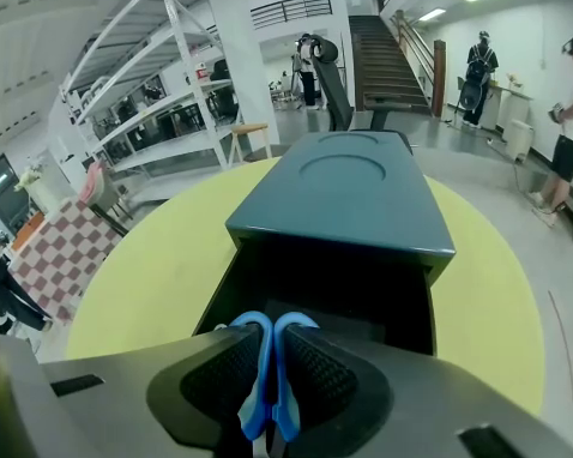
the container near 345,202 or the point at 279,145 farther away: The point at 279,145
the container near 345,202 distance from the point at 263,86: 1.66 m
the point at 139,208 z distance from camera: 1.98 m
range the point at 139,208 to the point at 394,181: 2.76 m
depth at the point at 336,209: 0.12 m
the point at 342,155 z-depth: 0.19 m
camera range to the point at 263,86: 1.28 m
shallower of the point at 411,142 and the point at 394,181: The point at 394,181
